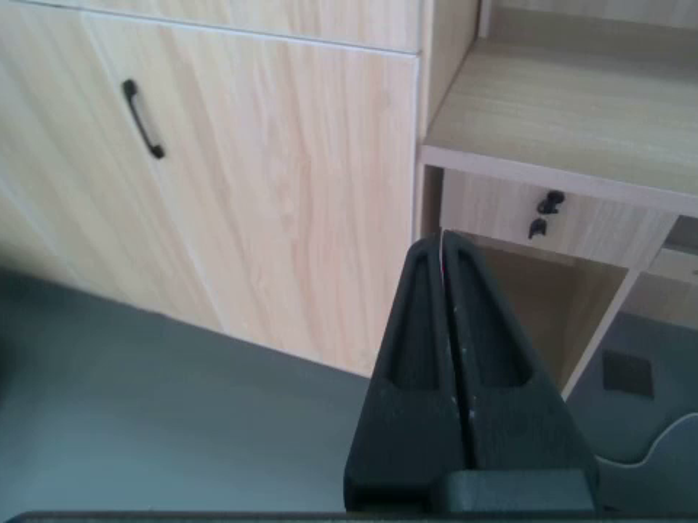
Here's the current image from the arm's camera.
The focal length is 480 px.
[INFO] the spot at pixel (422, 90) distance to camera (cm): 58
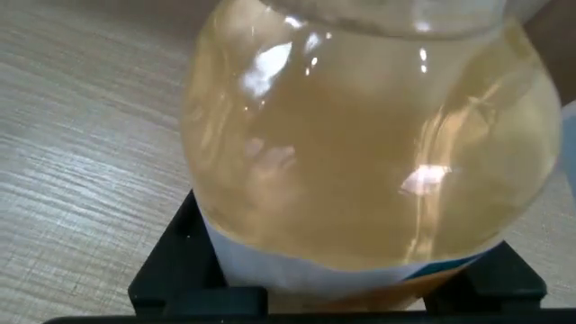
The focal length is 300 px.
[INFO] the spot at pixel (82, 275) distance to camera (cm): 14
